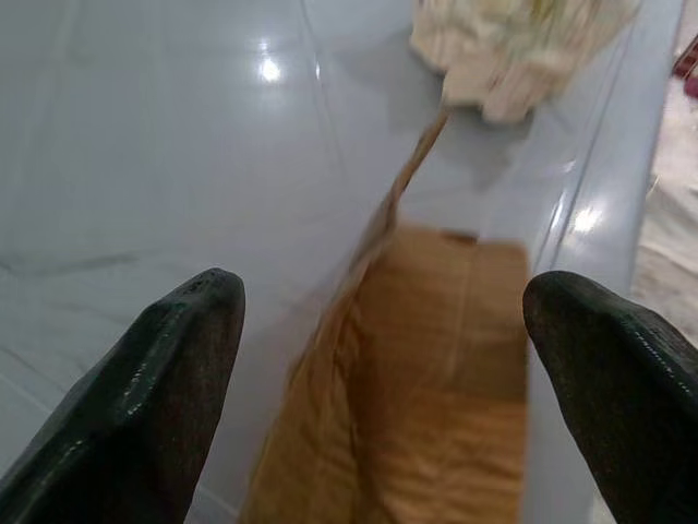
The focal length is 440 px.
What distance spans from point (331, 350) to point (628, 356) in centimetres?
5.8

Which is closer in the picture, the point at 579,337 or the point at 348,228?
the point at 579,337

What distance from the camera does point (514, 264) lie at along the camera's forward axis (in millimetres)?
135

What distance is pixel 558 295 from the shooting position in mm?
90

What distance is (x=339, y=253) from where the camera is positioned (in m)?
0.148

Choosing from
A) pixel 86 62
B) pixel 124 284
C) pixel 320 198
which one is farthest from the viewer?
pixel 86 62

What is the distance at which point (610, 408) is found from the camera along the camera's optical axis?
0.072m

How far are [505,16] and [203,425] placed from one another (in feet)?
0.658

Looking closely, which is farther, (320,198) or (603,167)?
(603,167)

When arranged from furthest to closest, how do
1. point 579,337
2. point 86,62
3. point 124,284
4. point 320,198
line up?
1. point 86,62
2. point 320,198
3. point 124,284
4. point 579,337

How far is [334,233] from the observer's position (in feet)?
0.501

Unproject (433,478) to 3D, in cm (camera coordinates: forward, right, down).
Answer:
(9.7, 1.9, 4.9)

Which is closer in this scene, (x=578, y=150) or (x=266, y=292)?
(x=266, y=292)

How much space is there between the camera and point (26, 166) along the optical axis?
0.506 feet

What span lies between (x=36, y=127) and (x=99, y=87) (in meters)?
0.031

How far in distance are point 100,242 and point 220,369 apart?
0.079 m

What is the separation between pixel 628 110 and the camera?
22.1 cm

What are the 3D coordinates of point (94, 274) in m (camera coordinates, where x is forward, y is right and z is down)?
(0.132, -0.075, 0.006)

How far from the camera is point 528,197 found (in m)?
0.176

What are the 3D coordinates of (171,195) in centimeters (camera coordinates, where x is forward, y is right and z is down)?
(15.4, -6.1, -2.1)

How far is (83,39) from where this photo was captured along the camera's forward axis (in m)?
0.203
